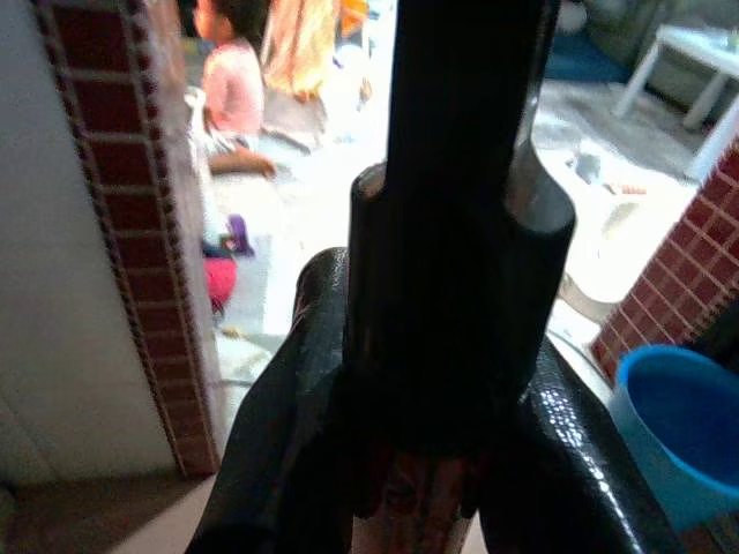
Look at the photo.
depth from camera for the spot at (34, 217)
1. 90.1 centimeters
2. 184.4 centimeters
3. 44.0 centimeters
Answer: 3
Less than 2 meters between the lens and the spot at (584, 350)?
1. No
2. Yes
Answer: 2
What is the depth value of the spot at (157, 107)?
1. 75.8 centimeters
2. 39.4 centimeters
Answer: 2
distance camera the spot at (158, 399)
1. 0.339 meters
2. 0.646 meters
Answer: 2
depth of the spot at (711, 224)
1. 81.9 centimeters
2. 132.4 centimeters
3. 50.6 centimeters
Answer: 1
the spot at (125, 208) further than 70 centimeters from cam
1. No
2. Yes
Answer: 1
